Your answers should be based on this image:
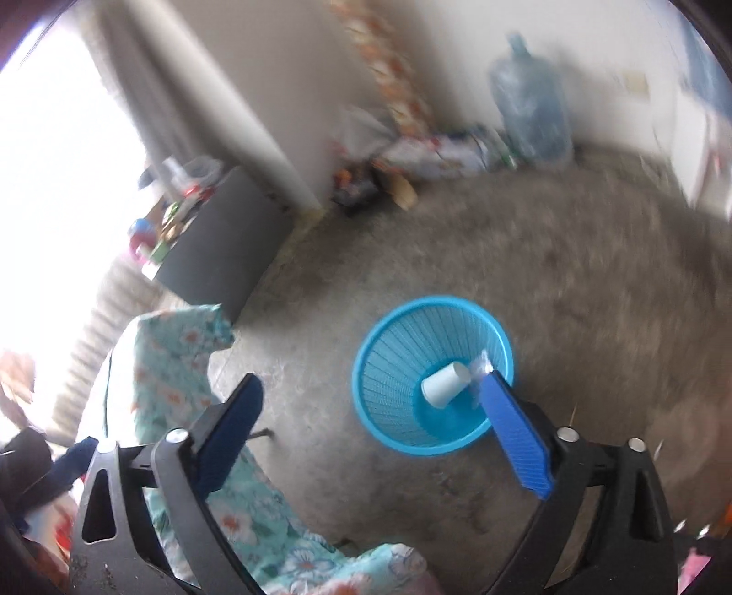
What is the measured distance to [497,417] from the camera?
0.306 ft

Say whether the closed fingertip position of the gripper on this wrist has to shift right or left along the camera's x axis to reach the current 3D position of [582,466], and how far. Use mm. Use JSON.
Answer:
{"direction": "right", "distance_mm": 57}

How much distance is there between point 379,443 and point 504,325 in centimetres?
39.7

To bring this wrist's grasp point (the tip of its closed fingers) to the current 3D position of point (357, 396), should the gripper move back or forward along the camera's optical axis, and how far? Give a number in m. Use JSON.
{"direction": "forward", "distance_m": 0.277}

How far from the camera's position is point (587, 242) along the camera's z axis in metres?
0.60

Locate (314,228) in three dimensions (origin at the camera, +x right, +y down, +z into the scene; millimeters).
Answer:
(-255, -319, 1184)

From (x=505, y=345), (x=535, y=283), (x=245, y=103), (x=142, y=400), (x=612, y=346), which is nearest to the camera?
(x=142, y=400)

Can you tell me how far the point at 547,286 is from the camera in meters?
0.60

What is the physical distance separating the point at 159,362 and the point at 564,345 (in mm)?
779

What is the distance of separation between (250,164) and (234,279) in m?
0.54

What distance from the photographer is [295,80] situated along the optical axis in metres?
0.83

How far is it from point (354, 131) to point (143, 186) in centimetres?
114.5

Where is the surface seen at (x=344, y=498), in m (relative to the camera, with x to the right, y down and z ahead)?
(-0.065, 0.459, 0.536)

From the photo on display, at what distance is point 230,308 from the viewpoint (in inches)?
39.85

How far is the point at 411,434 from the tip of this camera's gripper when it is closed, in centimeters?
36.2

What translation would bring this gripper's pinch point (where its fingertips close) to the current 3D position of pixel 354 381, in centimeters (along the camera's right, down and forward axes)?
(-2.9, 8.7, 29.2)

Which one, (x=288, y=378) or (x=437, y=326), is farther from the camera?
(x=288, y=378)

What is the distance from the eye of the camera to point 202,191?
909 millimetres

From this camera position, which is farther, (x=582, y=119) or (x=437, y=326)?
(x=582, y=119)

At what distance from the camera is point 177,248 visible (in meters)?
0.80

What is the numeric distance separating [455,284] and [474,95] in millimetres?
852

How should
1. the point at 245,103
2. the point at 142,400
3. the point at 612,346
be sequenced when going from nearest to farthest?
the point at 142,400 < the point at 612,346 < the point at 245,103

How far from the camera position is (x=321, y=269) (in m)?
1.00

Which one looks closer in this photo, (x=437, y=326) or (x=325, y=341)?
(x=437, y=326)

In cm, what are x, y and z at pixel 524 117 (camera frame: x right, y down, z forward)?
(50.7, -61.3, 69.1)

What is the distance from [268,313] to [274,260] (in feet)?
0.84

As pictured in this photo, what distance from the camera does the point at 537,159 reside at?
30.96 inches
